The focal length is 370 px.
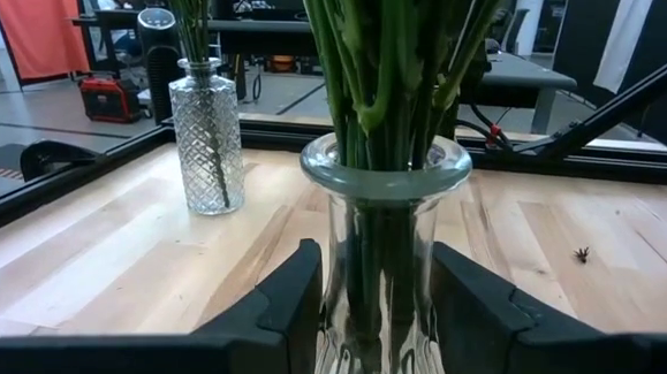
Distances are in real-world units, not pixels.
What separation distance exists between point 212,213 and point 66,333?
0.148m

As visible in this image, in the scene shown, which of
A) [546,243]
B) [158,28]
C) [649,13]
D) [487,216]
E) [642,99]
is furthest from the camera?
[649,13]

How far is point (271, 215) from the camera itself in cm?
34.5

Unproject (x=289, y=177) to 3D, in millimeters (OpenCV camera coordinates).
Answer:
(-49, -10, 423)

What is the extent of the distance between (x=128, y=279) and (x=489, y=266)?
0.261m

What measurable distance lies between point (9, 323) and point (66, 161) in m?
0.229

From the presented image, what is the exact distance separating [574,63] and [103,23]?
5.094m

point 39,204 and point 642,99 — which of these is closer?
point 39,204

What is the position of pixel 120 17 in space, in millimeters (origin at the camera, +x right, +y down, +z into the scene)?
(-1880, -1495, 3325)

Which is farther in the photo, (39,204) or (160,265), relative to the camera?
(39,204)

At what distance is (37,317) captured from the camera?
0.742ft

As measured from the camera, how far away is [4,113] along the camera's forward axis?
3.689 m

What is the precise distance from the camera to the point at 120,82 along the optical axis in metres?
3.294

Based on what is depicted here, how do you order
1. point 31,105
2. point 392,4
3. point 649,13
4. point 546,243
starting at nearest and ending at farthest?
point 392,4 → point 546,243 → point 649,13 → point 31,105

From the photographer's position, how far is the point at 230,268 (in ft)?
0.893

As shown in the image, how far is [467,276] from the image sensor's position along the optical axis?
0.262 feet

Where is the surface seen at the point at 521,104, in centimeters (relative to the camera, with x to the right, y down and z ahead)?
(38.8, -17.1, 76.1)

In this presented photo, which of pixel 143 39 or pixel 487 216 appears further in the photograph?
pixel 143 39

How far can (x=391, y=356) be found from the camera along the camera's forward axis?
0.089 m

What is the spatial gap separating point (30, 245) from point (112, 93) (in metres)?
3.574

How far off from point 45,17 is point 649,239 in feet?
20.271

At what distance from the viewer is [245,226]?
12.88 inches

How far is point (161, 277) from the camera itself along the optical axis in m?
0.262
